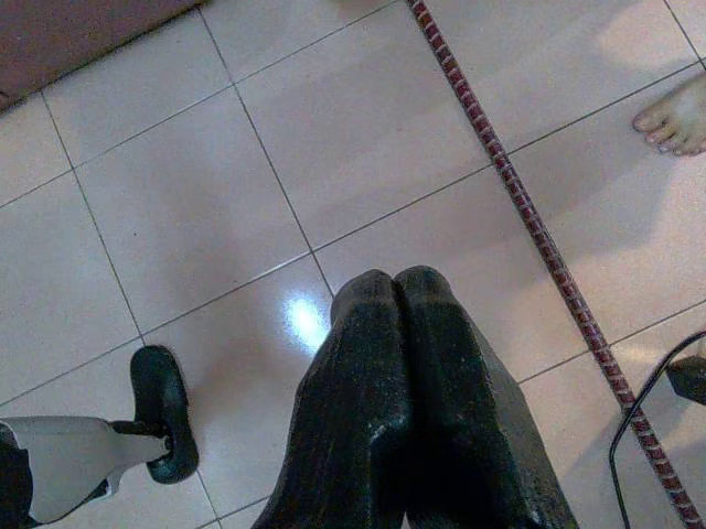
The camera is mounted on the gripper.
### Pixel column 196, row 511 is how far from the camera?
about 0.655 m

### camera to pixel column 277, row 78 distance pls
about 0.691 m

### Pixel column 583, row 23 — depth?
about 0.652 m

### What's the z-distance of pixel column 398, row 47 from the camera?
about 0.675 m

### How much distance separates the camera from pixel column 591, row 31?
about 0.651 m

